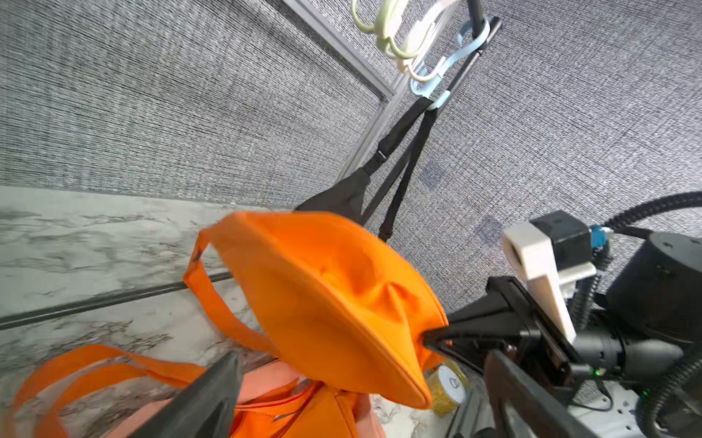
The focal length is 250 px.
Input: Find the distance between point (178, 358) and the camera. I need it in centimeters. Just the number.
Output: 34
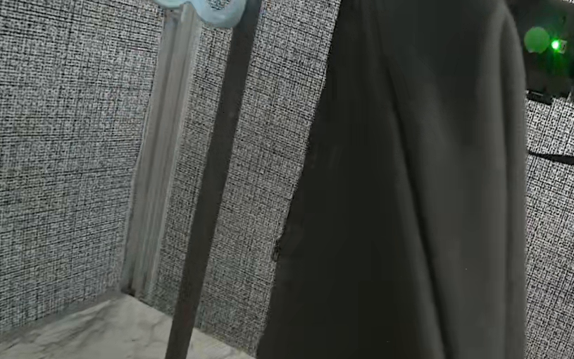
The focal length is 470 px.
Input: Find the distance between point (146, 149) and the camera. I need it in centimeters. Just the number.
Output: 88
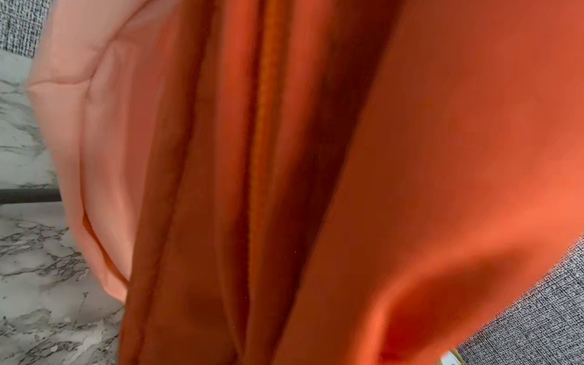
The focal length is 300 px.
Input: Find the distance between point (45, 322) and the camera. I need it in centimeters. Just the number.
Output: 23
